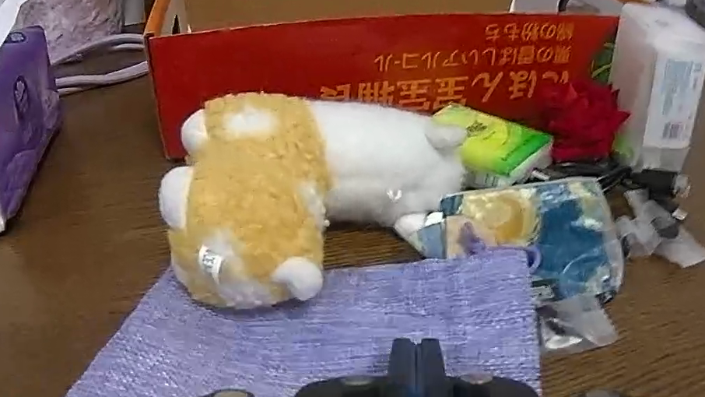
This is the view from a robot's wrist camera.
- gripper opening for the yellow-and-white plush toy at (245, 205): 5.7 cm
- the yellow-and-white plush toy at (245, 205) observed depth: 17.7 cm
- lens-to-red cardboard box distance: 29.4 cm
